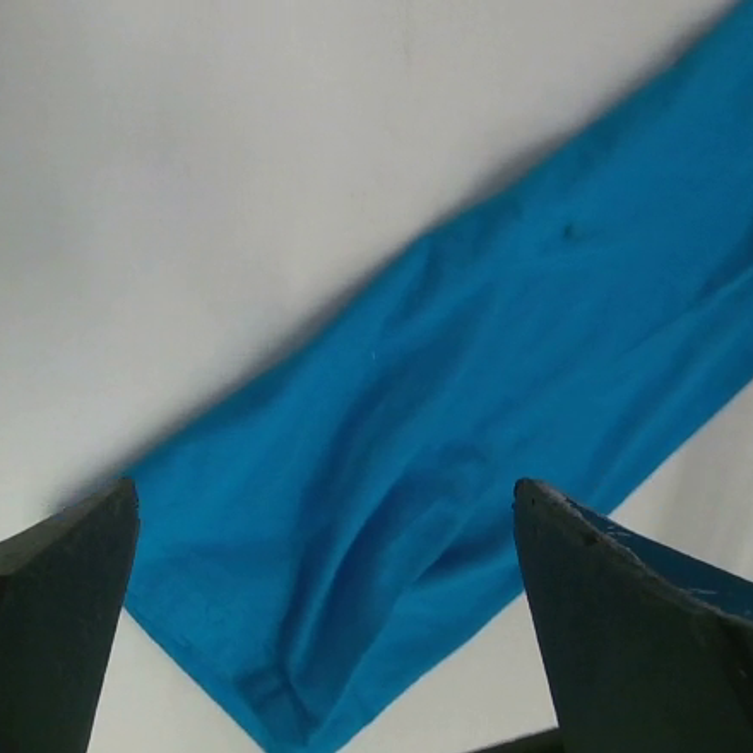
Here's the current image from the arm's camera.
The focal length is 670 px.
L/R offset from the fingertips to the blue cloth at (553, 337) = Right by 108 millimetres.
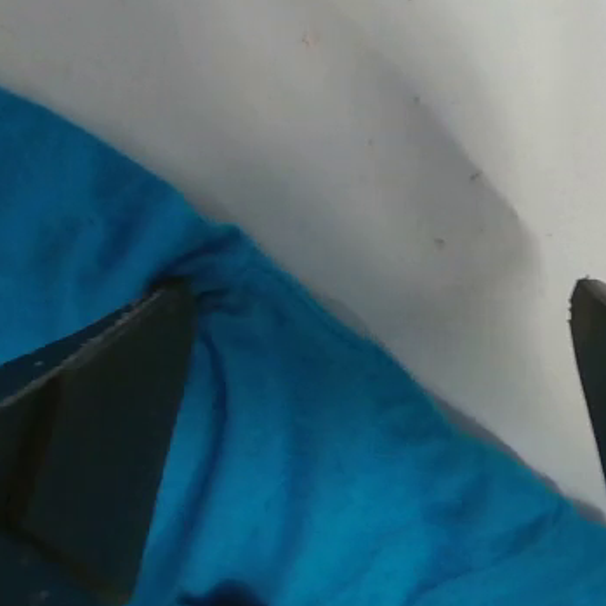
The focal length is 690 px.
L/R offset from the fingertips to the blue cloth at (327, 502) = Left by 14 millimetres.
